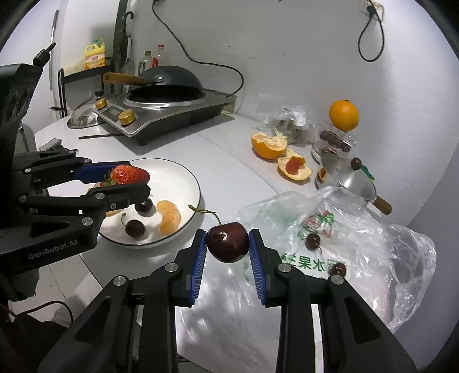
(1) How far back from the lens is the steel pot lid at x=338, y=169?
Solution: The estimated depth of the steel pot lid at x=338, y=169 from the camera is 13.8 inches.
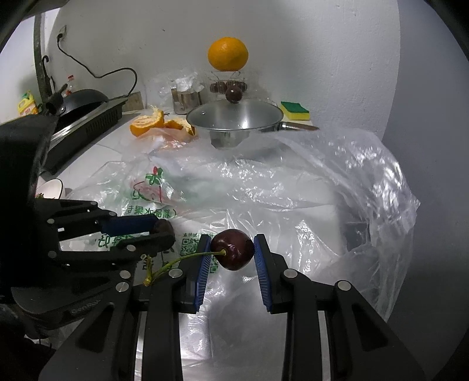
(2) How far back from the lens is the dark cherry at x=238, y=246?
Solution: The estimated depth of the dark cherry at x=238, y=246 from the camera is 4.2 inches.
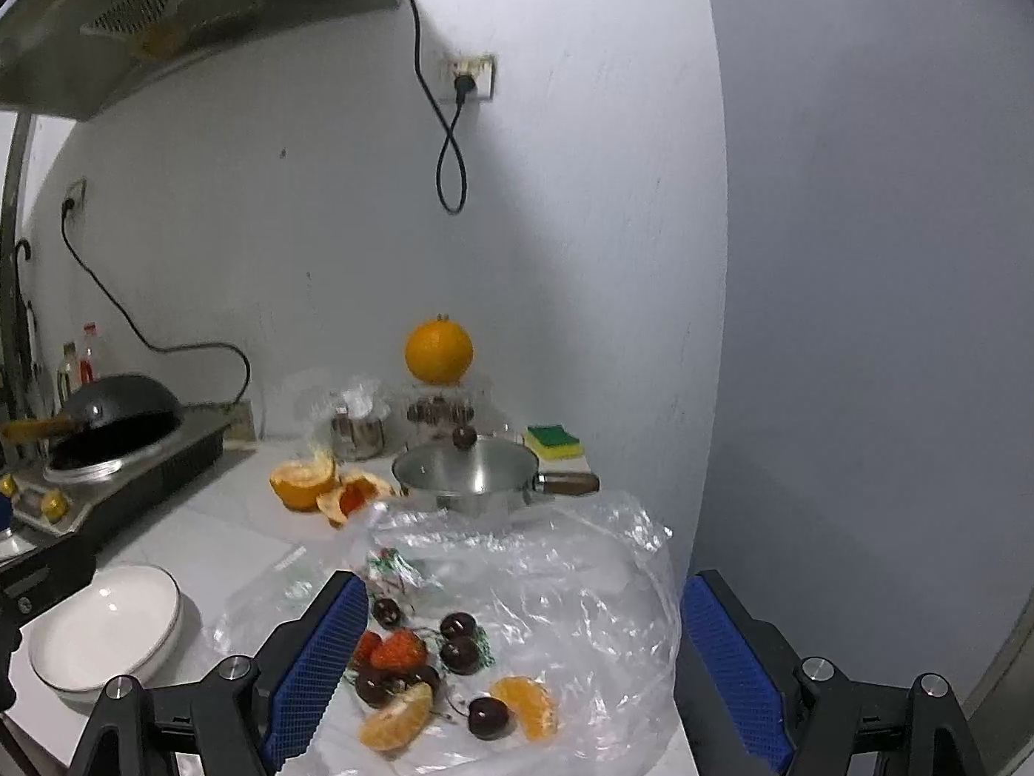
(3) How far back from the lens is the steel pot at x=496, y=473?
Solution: The estimated depth of the steel pot at x=496, y=473 from the camera is 21.1 inches.
